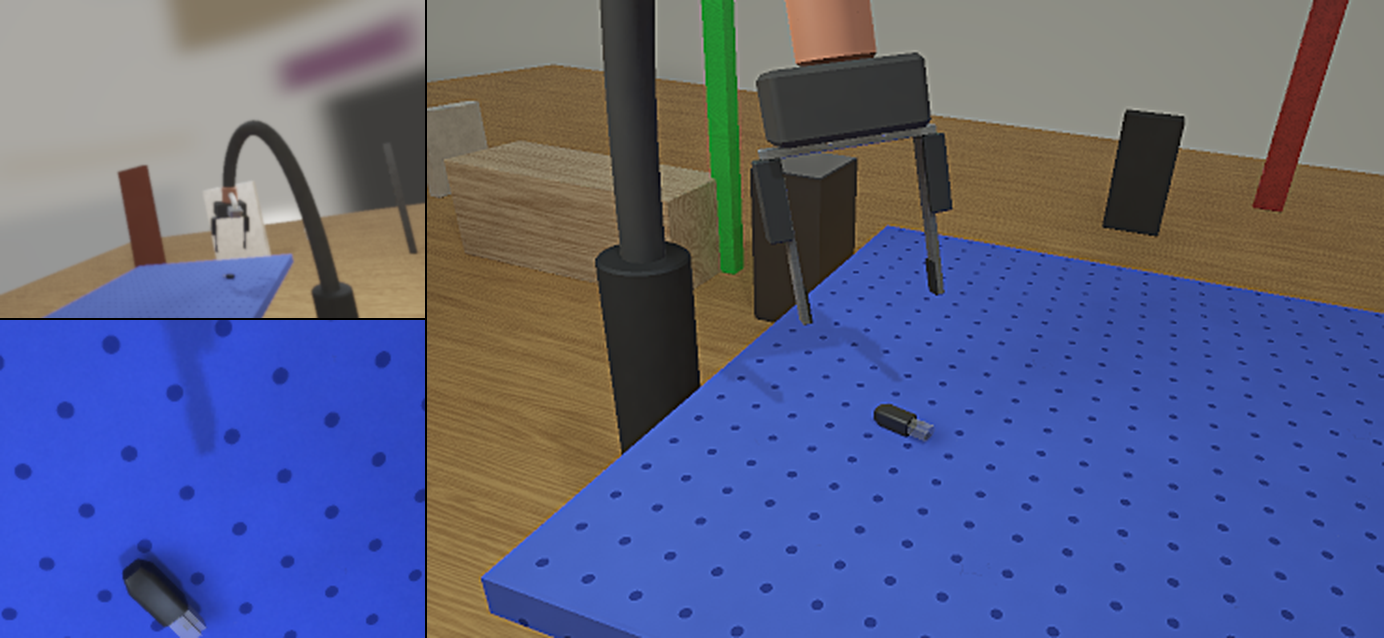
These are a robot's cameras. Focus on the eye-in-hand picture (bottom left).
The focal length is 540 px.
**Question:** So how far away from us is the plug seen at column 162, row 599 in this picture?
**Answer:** 22 cm

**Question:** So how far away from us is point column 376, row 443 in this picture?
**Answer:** 23 cm

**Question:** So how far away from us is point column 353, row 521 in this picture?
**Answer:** 24 cm

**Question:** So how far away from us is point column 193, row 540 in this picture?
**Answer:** 23 cm

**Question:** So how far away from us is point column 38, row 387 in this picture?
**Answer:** 19 cm

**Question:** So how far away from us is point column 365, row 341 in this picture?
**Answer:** 22 cm

